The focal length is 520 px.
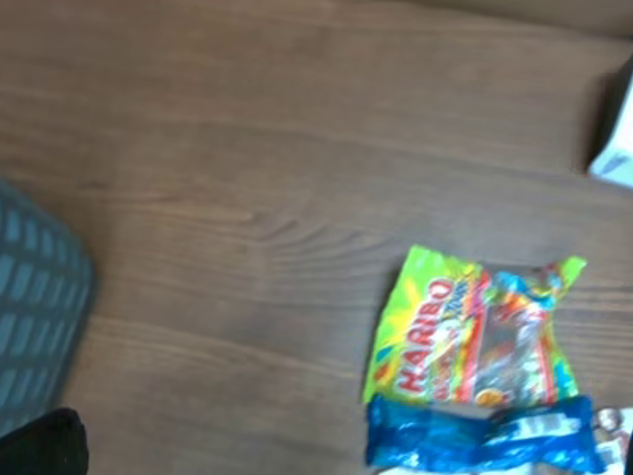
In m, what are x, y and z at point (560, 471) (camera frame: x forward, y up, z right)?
(0.391, -0.187, 0.196)

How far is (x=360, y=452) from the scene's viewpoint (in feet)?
1.42

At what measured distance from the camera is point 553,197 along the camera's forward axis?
477 mm

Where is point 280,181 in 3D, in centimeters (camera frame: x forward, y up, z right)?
(49.8, 5.3, -3.3)

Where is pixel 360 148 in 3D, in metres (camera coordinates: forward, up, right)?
(0.501, 0.086, 0.043)

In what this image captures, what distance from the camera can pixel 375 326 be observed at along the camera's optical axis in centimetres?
45.8

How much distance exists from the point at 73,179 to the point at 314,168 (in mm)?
232

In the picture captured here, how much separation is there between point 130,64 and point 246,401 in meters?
0.35

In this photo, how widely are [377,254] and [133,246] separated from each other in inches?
8.94

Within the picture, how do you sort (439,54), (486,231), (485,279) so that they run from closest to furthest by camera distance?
(485,279)
(486,231)
(439,54)

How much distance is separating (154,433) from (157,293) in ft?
0.40

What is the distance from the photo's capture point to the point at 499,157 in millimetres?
490

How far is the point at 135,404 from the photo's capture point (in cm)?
45.5

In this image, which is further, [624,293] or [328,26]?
[328,26]

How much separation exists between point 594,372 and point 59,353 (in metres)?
0.45

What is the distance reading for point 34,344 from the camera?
14.60 inches

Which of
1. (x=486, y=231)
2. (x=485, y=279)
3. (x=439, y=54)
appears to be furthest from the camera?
(x=439, y=54)

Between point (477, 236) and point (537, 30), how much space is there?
23.1 centimetres

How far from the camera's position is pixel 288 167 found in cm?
50.1

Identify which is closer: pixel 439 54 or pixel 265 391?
pixel 265 391

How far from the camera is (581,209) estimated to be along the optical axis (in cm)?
47.2

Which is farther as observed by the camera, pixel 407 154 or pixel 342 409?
pixel 407 154

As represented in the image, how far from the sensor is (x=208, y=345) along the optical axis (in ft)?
1.52
